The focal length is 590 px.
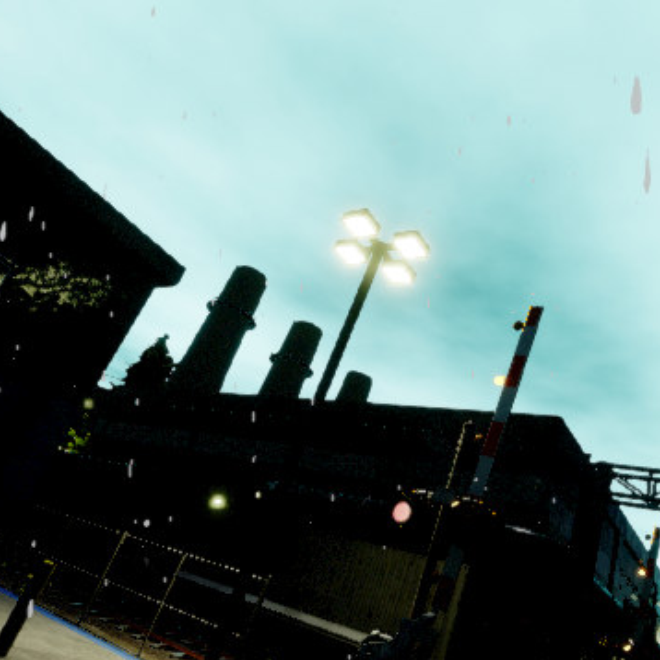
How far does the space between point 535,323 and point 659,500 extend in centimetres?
1023

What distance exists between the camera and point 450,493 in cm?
894

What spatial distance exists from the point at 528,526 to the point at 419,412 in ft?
23.3

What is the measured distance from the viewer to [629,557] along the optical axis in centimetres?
2971

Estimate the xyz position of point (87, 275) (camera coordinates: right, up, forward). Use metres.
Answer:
(-7.45, 1.63, 19.88)

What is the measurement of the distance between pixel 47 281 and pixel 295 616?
12.5m

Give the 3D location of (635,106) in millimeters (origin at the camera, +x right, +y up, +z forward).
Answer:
(807, 583, 1479)

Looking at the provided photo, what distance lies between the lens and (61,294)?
19.3 meters

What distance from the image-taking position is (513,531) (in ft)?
60.9

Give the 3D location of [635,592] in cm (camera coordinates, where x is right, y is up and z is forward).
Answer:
(1752, -1507, 3109)

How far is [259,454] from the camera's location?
97.9 ft

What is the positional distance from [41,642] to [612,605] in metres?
14.8

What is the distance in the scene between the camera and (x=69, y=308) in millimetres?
19433

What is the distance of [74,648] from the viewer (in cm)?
1098

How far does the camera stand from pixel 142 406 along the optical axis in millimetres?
38455

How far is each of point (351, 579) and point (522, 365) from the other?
34.9 feet

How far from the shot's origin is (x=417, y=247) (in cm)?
1362
